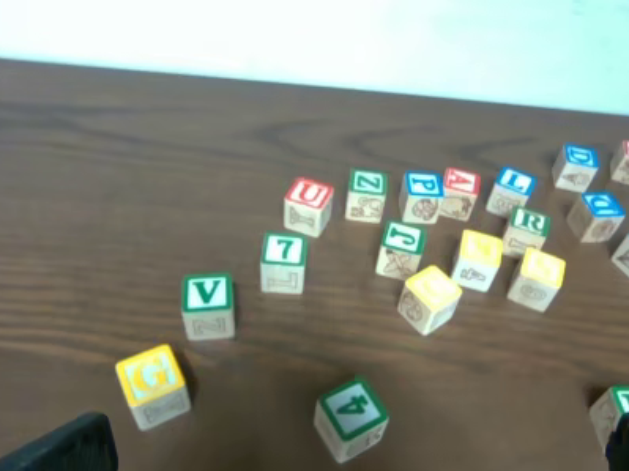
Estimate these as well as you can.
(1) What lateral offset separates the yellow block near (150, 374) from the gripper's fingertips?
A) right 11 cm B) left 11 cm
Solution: B)
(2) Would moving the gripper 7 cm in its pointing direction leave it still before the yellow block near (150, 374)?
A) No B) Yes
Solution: B)
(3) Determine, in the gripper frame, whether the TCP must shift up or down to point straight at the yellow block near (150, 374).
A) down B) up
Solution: A)
